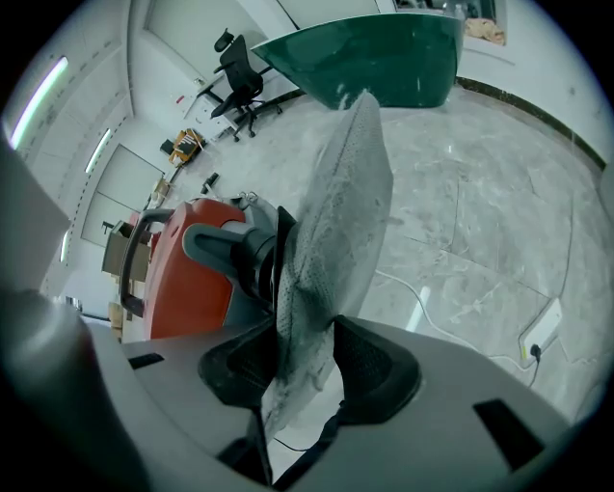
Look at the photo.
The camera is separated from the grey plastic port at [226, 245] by 4.3 in.
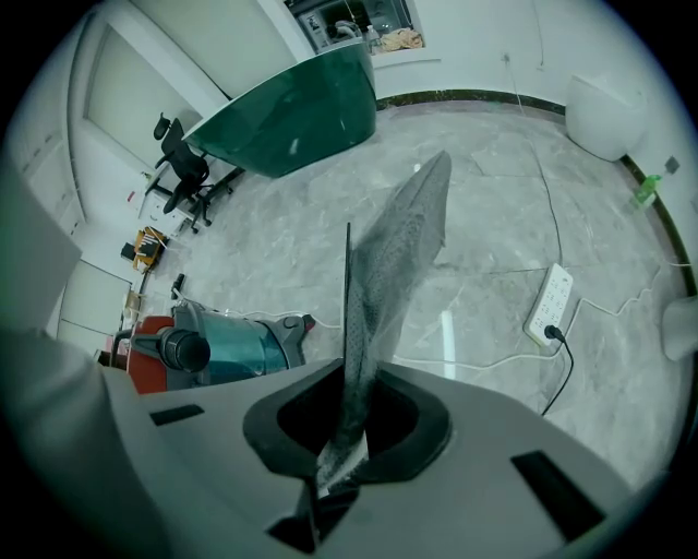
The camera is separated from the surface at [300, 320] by 18.3 in.
